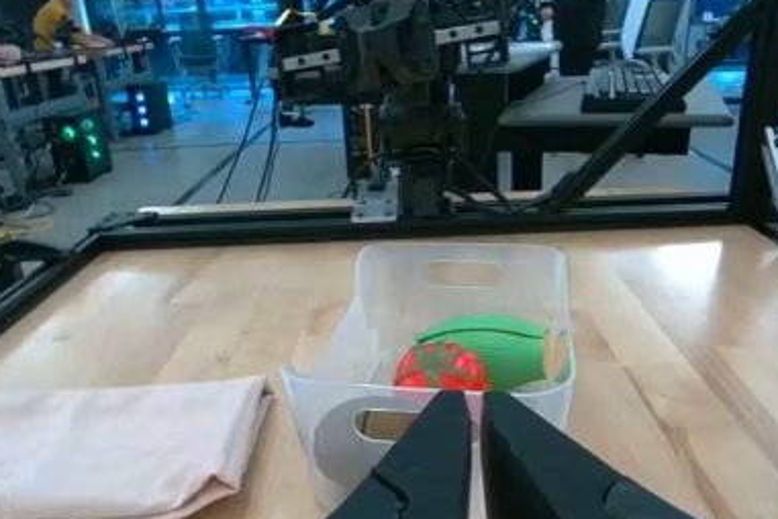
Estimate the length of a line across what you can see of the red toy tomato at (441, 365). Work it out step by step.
Real size ≈ 4.9 cm
Edges: (397, 365), (482, 365)
Size in the image = 482 - 397 = 85 px
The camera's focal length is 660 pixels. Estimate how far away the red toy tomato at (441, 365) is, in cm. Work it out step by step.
Depth = focal length * real size / size in the image = 660 * 4.9 / 85 = 38.0 cm
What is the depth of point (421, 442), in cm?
8.4
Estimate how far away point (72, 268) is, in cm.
65.9
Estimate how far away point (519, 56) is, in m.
1.174
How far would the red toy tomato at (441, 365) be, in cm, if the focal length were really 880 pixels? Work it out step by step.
Depth = focal length * real size / size in the image = 880 * 4.9 / 85 = 50.7 cm
